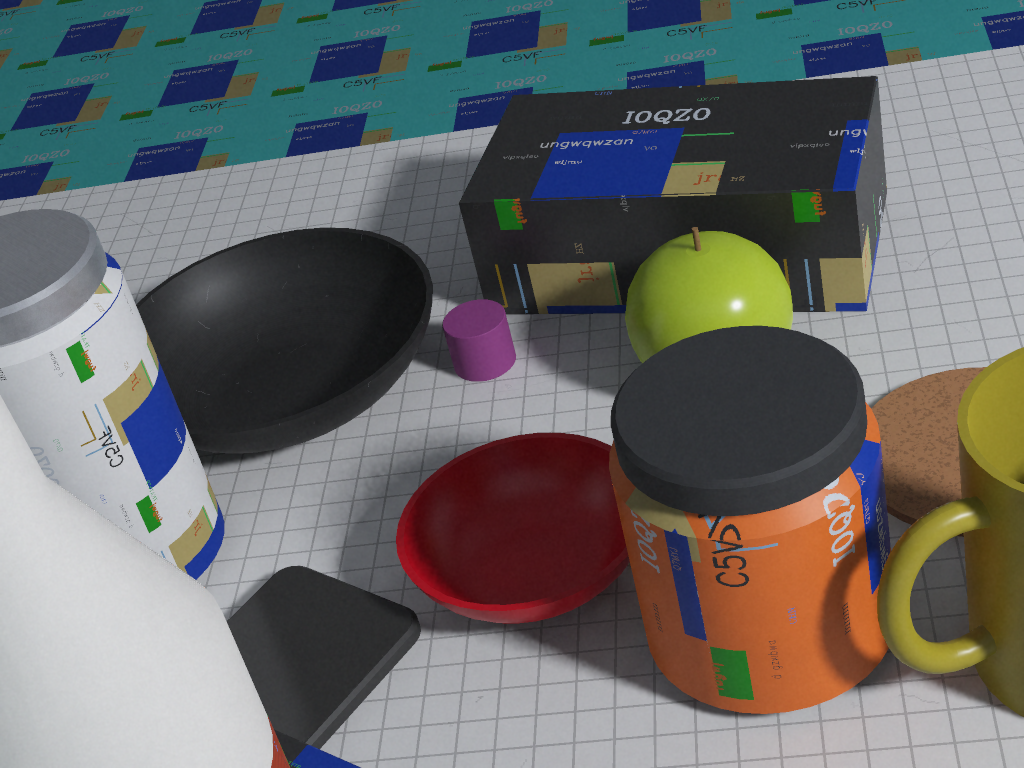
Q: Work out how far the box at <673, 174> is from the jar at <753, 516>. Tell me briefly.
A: I get 25.4 centimeters.
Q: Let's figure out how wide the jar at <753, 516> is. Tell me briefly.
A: Around 8.4 centimeters across.
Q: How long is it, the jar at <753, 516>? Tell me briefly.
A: Probably 12.9 centimeters.
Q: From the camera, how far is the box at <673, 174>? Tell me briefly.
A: About 73.5 centimeters from the camera.
